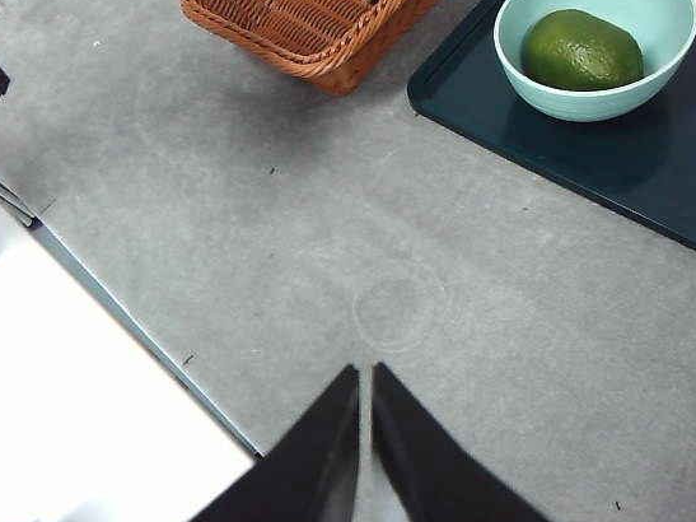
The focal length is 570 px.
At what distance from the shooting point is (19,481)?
0.40 metres

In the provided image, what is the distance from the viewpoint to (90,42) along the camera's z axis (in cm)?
62.9

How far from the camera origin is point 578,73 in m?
0.35

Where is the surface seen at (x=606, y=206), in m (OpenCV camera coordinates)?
(0.164, -0.034, 0.361)

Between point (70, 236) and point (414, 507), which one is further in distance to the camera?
point (70, 236)

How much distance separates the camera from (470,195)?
15.61 inches

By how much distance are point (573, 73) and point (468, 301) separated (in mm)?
158

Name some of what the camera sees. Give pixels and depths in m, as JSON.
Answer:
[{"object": "teal bowl", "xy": [578, 105], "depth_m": 0.343}]

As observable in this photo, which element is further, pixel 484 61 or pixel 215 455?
pixel 484 61

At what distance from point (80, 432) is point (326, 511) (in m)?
0.38

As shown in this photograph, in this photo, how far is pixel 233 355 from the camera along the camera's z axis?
1.299 feet

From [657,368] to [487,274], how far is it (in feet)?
0.35

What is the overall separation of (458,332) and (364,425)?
0.08m

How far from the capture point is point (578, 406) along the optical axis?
0.32m

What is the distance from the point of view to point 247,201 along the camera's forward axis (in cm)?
45.6

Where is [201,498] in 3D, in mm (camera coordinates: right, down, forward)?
(-89, 144, 357)

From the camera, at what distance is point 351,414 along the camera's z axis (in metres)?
0.10
